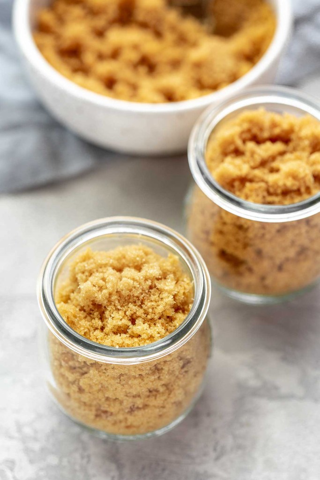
(1) Estimate how far the glass jar @ [124, 371] lies from the glass jar rim @ [113, 231] in the physical scene. (in cm)
Solution: 6.4
(2) camera to the glass jar @ [124, 371] distance pls
(in cm)
Solution: 35.9
(3) Between point [281, 334] and point [123, 287], which is at greater depth?
Solution: point [281, 334]
(4) Depth of the glass jar rim @ [113, 231] from the viewer? (in cm)
Solution: 39.0
(5) How far is point [122, 37] from where the picture was taken? (in cm)
Solution: 48.4
(6) What distance is point [163, 266] from the camera at? (in cm)
Solution: 37.4
